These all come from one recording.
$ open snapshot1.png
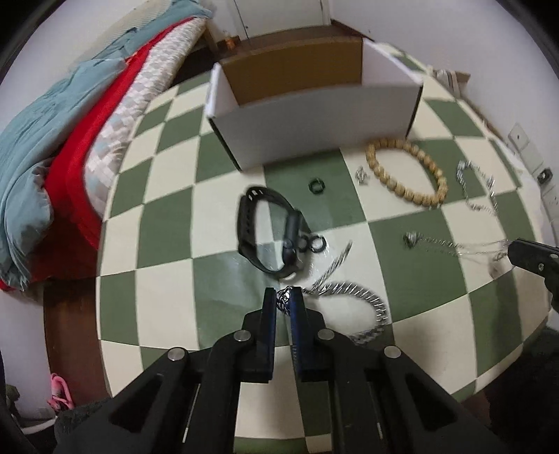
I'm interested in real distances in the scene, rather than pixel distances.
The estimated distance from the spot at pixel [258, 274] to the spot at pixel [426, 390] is 14cm.
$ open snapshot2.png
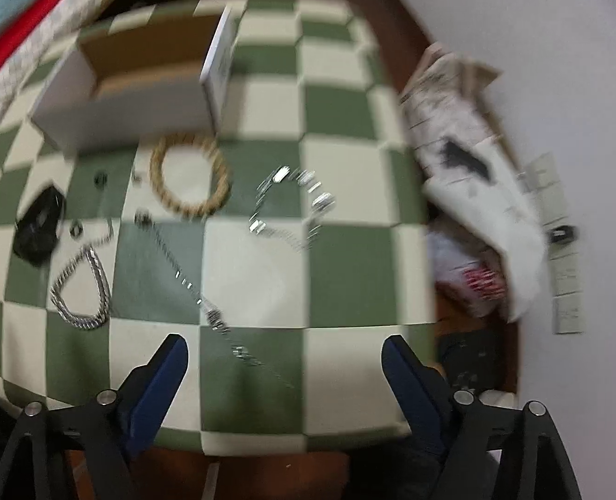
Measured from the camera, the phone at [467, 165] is 56cm away.
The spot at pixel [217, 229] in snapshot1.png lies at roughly 18cm from the camera.
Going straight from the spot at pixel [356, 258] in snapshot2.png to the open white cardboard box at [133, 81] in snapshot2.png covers 30cm.
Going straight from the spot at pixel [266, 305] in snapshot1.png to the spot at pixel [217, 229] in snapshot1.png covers 10cm.
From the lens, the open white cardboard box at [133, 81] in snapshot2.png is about 24cm away.
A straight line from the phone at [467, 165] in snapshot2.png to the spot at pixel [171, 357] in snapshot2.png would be 66cm long.
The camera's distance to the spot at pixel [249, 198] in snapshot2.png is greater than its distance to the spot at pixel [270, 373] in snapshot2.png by 3cm.
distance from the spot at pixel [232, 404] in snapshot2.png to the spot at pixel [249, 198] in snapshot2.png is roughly 15cm
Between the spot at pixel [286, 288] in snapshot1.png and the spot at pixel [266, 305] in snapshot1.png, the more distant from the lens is the spot at pixel [286, 288] in snapshot1.png.
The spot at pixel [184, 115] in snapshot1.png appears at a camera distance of 26cm.
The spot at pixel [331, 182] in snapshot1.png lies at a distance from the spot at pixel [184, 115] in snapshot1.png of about 25cm.
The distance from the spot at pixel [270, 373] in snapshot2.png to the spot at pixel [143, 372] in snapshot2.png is 12cm.
